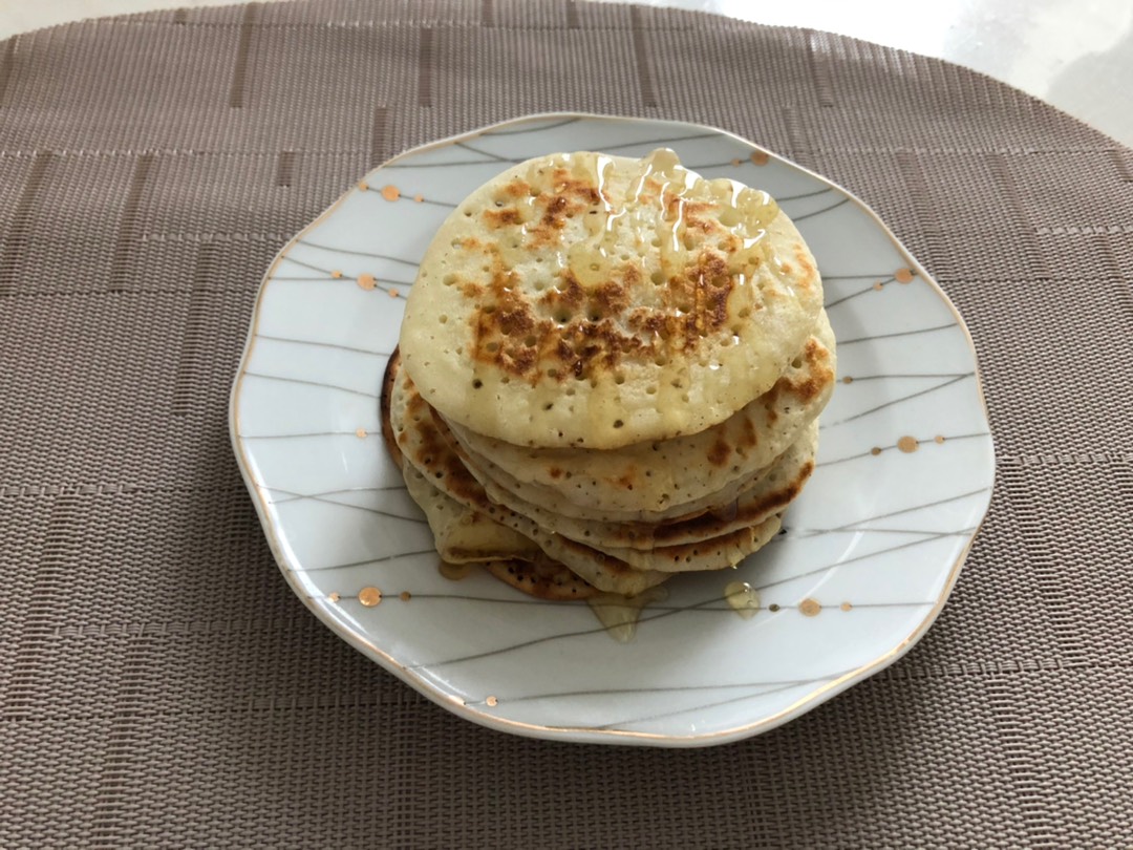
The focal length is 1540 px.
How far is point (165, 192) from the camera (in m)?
0.492
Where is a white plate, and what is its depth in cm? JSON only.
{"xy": [684, 641], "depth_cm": 38.3}
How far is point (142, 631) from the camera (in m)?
0.394
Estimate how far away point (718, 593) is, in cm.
39.3
